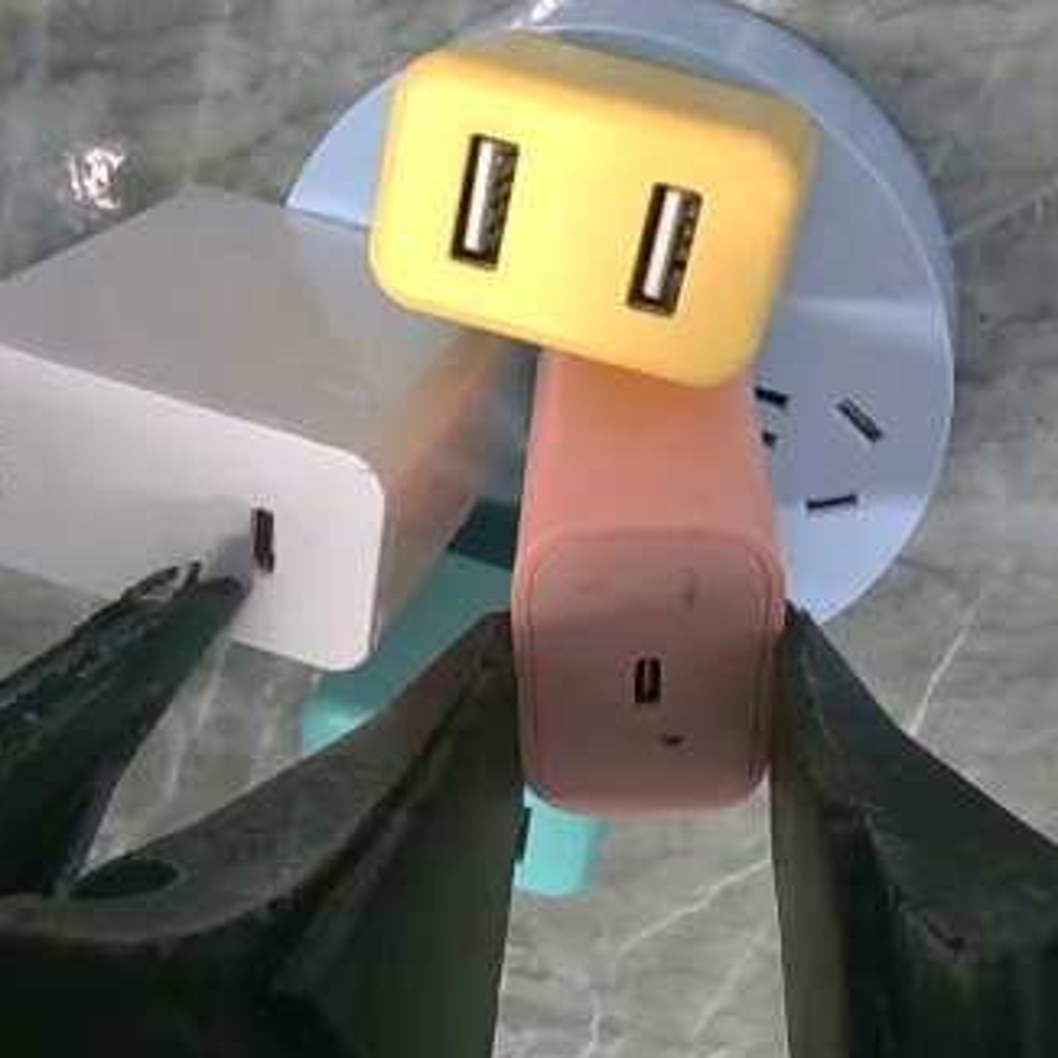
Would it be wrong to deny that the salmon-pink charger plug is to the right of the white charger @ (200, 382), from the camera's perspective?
Yes
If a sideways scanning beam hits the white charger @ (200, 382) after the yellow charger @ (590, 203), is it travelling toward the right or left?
Left
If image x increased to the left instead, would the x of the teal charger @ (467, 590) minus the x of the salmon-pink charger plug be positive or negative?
Positive
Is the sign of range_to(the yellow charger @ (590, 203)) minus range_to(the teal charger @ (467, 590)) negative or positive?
Negative
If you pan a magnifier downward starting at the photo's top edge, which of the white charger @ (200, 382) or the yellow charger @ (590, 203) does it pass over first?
The yellow charger
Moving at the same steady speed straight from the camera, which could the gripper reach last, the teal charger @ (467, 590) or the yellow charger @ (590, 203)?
The teal charger
